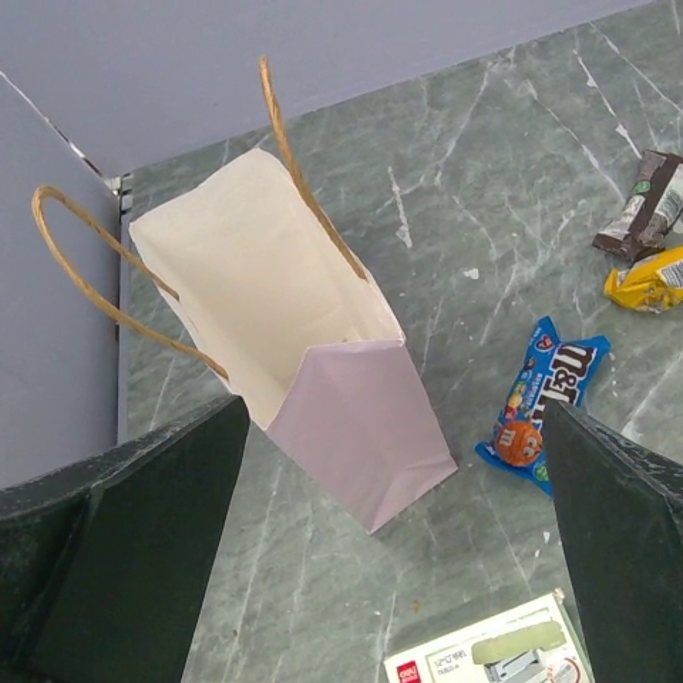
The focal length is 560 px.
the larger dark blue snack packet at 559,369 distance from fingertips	27.1 centimeters
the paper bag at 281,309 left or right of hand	Left
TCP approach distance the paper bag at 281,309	19.7 centimeters
